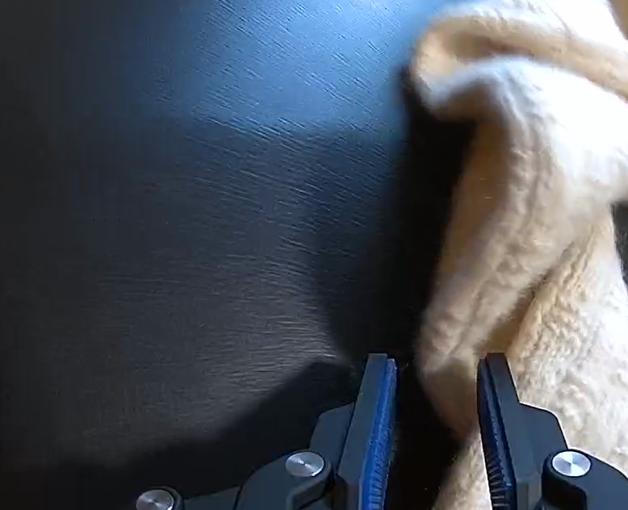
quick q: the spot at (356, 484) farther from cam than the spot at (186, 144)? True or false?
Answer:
False.
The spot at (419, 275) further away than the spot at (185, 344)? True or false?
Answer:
True.
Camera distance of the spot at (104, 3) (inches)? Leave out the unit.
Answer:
6.1
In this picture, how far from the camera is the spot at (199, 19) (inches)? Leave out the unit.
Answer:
6.5
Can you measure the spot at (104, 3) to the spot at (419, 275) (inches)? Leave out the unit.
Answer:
6.0
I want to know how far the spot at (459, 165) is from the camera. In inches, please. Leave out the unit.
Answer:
7.1
